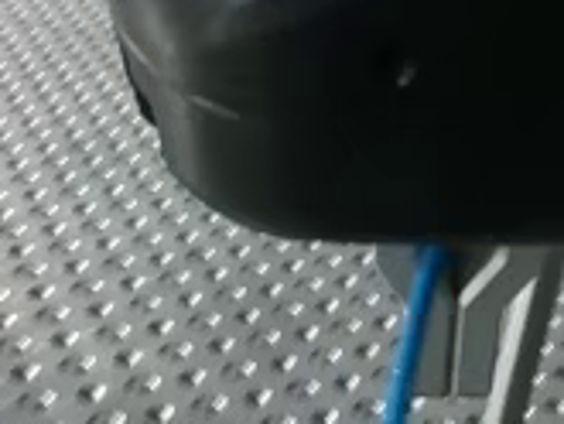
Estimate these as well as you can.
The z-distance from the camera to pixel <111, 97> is 50 cm.
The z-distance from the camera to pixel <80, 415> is 27 cm.
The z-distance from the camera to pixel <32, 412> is 27 cm.
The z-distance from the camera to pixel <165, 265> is 35 cm.
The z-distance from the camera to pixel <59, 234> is 36 cm.
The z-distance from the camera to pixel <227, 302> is 33 cm.
